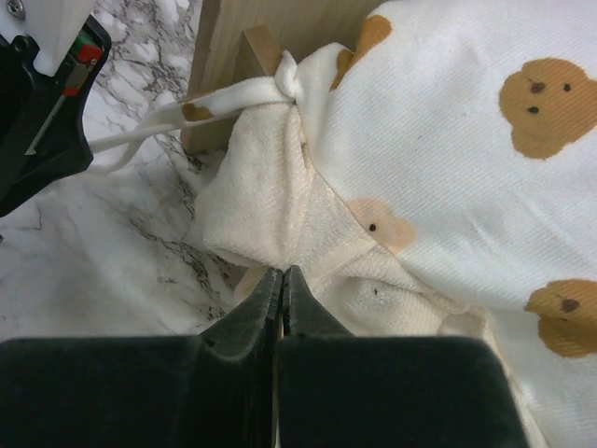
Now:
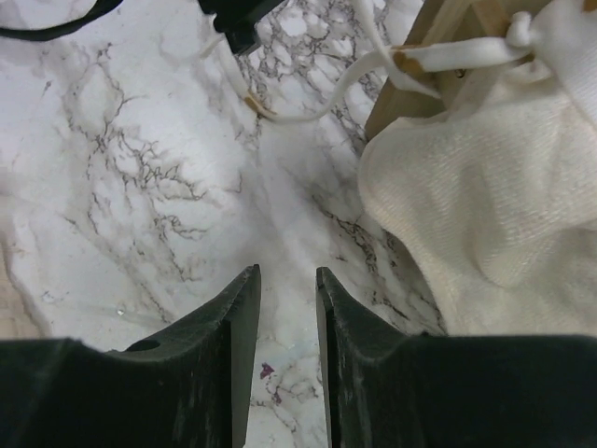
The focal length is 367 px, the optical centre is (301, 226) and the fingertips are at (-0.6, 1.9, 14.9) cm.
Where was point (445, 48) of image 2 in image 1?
[226, 92]
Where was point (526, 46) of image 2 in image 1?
[291, 96]
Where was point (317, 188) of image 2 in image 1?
[135, 210]
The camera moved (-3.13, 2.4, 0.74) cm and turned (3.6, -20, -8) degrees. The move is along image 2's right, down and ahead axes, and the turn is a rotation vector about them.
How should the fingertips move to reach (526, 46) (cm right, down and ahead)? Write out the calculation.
Match in image 1: (291, 96)
Lens distortion: small
Corrected for the turn = (291, 96) rotated by (-3.6, 20, 8) degrees = (440, 124)
Disparity in x = 440 - 526 = -86 px
Pixels from centre = 440 - 301 = 139 px
Depth = (focal length * move right - pixels from centre * move ahead) / disparity = (367 * (-3.13) - 139 * 0.74) / (-86) = (-1148.71 - 102.86) / (-86) = -1251.57 / (-86) = 14.6 cm
Right of the camera = (x - centre x) * depth / focal length = (526 - 301) * 14.6 / 367 = 9.0 cm
Down from the camera = (y - centre y) * depth / focal length = (46 - 226) * 14.6 / 367 = -7.2 cm
Offset = (right, down, depth) - fingertips = (9.0, -7.2, 14.6) - (-0.6, 1.9, 14.9) = (9.6, -9.1, -0.3) cm
Between the fingers? no
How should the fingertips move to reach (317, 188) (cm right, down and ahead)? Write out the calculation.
Match in image 1: (135, 210)
Lens distortion: small
Corrected for the turn = (135, 210) rotated by (-3.6, 20, 8) degrees = (275, 221)
Disparity in x = 275 - 317 = -42 px
Pixels from centre = 275 - 301 = -26 px
Depth = (focal length * move right - pixels from centre * move ahead) / disparity = (367 * (-3.13) - (-26) * 0.74) / (-42) = (-1148.71 - (-19.24)) / (-42) = -1129.47 / (-42) = 26.9 cm
Right of the camera = (x - centre x) * depth / focal length = (317 - 301) * 26.9 / 367 = 1.2 cm
Down from the camera = (y - centre y) * depth / focal length = (188 - 226) * 26.9 / 367 = -2.8 cm
Offset = (right, down, depth) - fingertips = (1.2, -2.8, 26.9) - (-0.6, 1.9, 14.9) = (1.8, -4.7, 12.0) cm
Between the fingers? no
